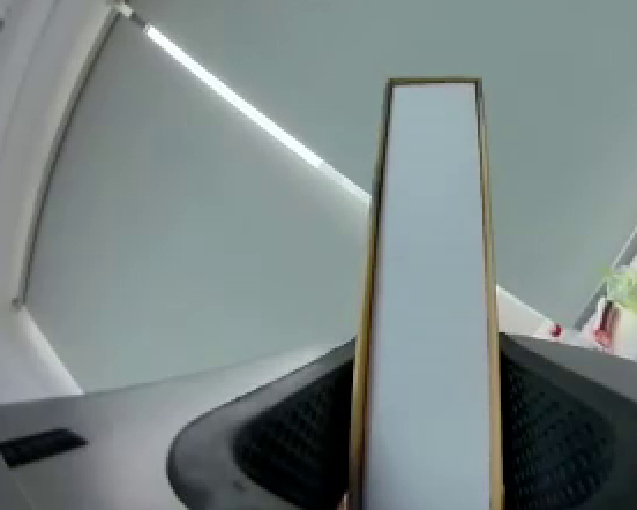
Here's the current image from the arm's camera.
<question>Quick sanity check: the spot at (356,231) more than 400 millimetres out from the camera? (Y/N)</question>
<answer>Y</answer>
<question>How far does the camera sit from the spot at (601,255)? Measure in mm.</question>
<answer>782 millimetres</answer>
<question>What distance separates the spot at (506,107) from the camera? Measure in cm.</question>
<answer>77.8 centimetres</answer>
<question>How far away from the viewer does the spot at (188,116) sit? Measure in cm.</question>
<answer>117.2 centimetres</answer>
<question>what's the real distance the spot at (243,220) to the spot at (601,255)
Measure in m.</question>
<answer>1.117 metres</answer>
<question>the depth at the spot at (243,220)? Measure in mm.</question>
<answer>1179 millimetres</answer>
